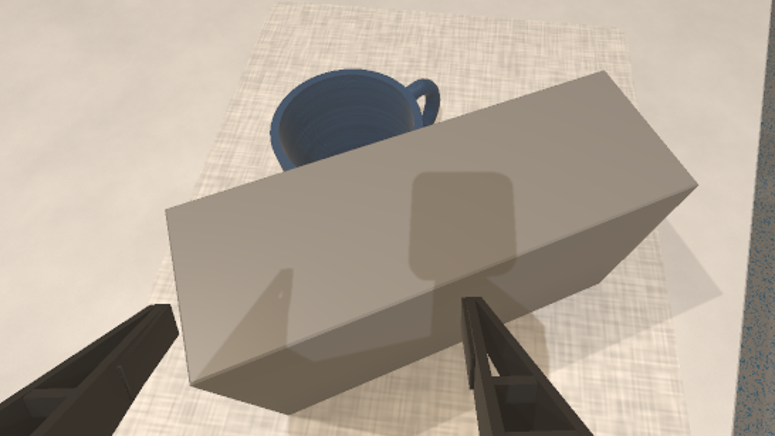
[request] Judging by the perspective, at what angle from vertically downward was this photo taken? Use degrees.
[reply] roughly 28°
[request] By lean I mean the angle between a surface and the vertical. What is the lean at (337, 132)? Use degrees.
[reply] roughly 3°
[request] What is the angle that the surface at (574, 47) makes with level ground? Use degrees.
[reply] roughly 0°
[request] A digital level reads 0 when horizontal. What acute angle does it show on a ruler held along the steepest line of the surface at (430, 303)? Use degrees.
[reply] roughly 90°
